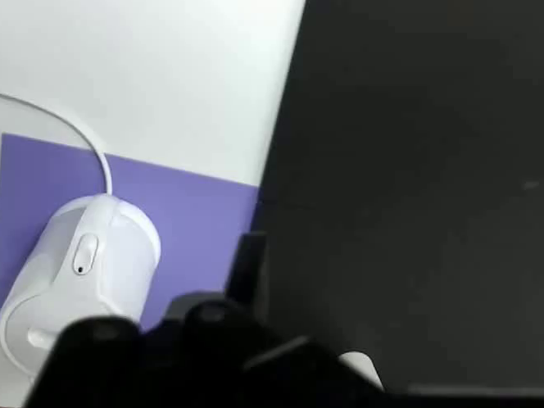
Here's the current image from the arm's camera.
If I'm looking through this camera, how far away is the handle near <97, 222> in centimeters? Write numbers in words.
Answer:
Fifty-nine centimetres
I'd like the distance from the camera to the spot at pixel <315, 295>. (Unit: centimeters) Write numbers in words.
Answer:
Seventy-nine centimetres
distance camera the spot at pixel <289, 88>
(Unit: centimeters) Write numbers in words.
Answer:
Sixty-seven centimetres
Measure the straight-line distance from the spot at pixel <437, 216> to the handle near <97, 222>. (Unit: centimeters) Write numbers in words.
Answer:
Forty-one centimetres
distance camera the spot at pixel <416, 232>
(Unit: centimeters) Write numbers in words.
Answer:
Seventy-five centimetres
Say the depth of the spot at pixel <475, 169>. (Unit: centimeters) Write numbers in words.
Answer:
Seventy-two centimetres
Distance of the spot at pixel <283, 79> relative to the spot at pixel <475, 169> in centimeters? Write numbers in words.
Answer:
Twenty-six centimetres
